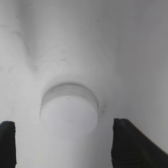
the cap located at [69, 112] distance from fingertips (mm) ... 42
